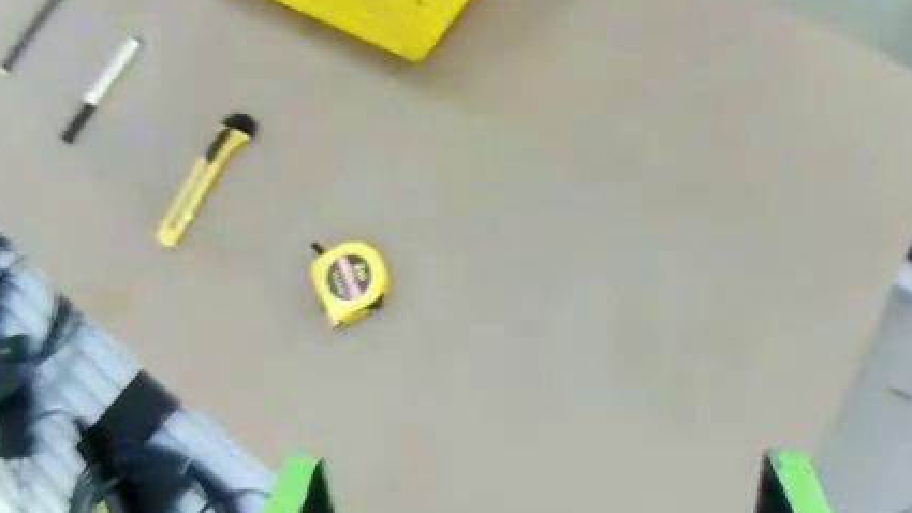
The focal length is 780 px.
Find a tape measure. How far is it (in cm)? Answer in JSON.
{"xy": [348, 284], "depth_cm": 61.8}
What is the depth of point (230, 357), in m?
0.628
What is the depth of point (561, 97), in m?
0.683
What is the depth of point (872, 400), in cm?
147.8
